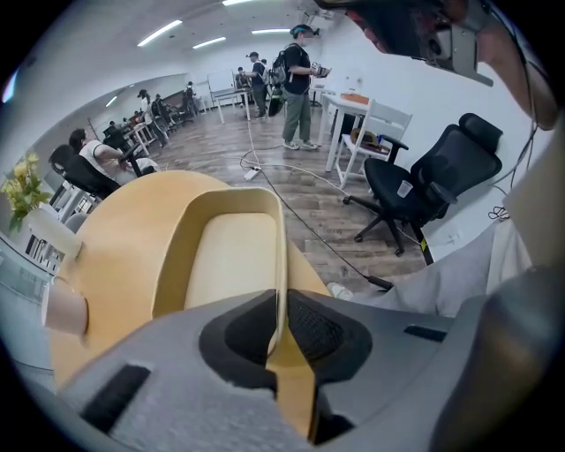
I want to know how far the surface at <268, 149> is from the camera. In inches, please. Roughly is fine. Estimated at 75 in.
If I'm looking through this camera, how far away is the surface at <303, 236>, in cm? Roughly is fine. Approximately 108 cm.
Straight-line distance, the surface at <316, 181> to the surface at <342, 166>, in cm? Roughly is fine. Roughly 55 cm in a straight line.
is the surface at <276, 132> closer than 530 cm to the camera yes
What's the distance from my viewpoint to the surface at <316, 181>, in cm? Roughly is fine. 145 cm.
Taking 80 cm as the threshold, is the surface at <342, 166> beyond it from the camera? yes
